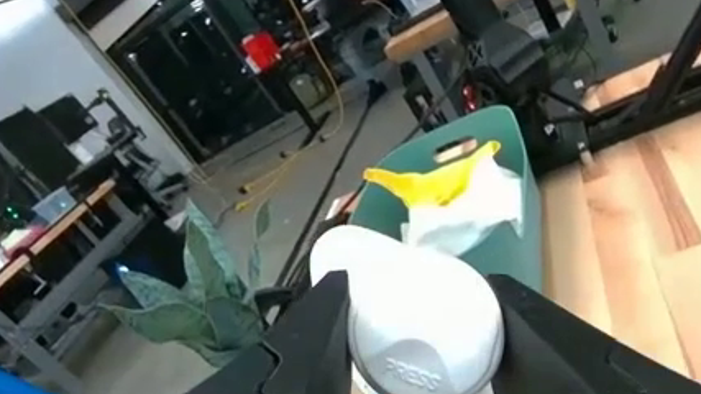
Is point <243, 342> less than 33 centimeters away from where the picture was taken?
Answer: No
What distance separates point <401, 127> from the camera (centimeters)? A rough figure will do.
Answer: 386 centimeters
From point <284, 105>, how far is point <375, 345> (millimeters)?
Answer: 5166 millimeters
